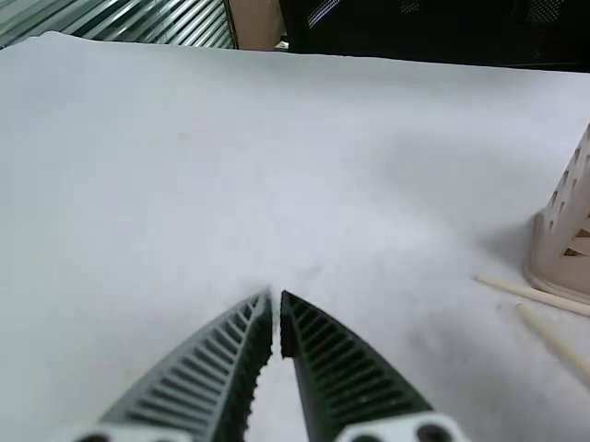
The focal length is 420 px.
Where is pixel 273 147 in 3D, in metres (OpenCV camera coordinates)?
(-0.018, -0.061, 0.338)

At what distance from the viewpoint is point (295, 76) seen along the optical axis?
15.94 inches

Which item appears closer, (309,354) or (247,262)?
(309,354)

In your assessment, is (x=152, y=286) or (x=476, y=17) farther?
(x=476, y=17)

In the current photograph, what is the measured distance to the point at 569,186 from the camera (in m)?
0.22

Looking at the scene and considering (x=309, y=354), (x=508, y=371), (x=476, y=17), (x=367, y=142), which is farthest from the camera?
(x=476, y=17)

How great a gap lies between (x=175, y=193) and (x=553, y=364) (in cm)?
25.9

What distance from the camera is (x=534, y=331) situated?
0.22 metres

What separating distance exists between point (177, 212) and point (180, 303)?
0.08m

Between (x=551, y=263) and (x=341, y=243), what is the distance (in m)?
0.12

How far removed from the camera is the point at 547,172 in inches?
11.67

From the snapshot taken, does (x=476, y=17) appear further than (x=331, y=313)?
Yes

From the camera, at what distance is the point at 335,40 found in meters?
0.69

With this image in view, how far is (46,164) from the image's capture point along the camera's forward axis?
1.129ft

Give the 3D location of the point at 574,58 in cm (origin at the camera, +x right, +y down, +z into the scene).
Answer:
(39.3, -23.1, 58.5)

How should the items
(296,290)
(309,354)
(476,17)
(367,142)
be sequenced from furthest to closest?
(476,17), (367,142), (296,290), (309,354)

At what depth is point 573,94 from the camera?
0.35m

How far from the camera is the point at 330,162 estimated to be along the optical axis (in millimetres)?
320

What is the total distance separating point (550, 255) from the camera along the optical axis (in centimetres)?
22.6

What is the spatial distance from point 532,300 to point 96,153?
33.6 cm

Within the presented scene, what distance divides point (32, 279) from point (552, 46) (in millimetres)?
678

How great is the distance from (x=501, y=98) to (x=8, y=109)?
456 millimetres

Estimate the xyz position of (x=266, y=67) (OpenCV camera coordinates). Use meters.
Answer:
(-0.029, -0.155, 0.419)
